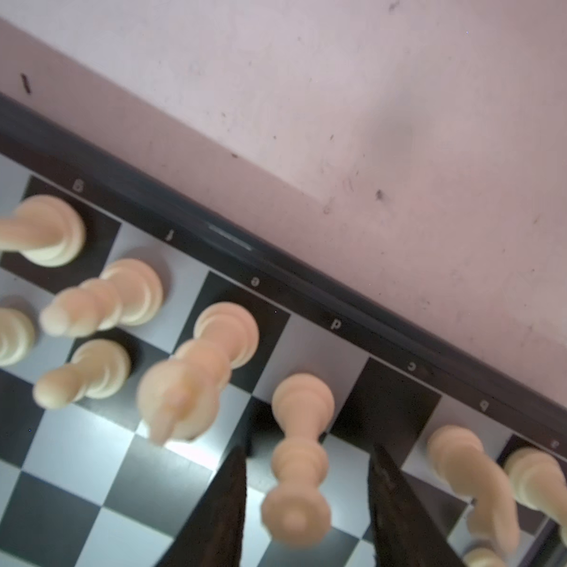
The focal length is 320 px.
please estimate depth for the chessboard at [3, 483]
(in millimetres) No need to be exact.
~103 mm
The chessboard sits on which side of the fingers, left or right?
left
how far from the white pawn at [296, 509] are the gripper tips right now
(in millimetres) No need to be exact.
~37 mm
